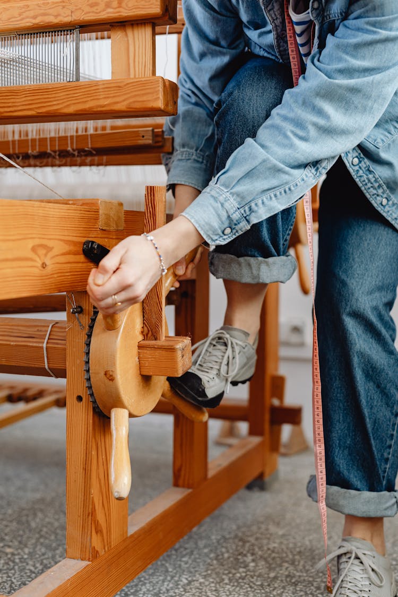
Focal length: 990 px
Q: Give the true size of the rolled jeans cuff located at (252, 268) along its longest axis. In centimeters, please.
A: Around 18.1 centimeters.
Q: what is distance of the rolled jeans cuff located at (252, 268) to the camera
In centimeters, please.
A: Around 204.5 centimeters.
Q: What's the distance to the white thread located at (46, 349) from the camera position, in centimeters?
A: Around 196.9 centimeters.
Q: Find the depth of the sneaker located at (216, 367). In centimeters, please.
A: Around 204.4 centimeters.
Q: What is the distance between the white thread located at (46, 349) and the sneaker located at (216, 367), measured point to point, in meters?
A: Around 0.353 meters.
